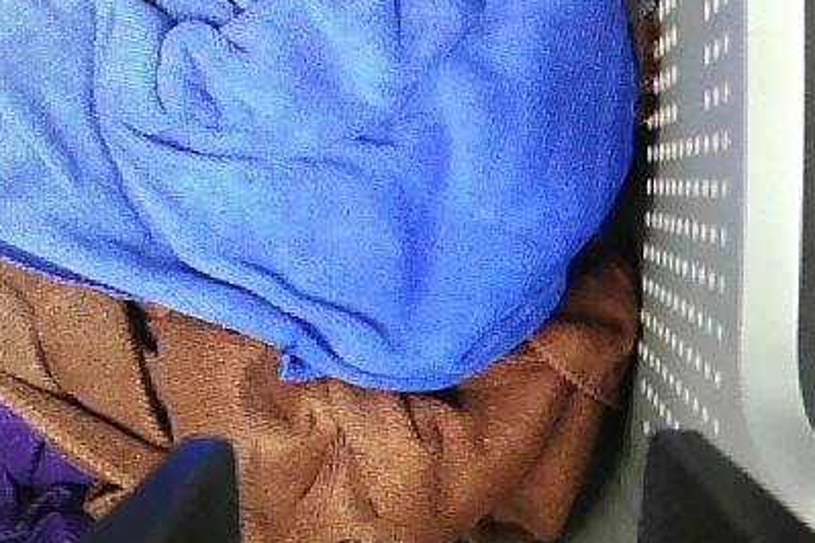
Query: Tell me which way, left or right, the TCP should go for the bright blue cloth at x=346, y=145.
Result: left
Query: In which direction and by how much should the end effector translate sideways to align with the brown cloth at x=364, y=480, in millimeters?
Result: 18 mm left
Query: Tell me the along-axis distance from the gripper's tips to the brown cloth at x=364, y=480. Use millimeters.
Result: 146 mm
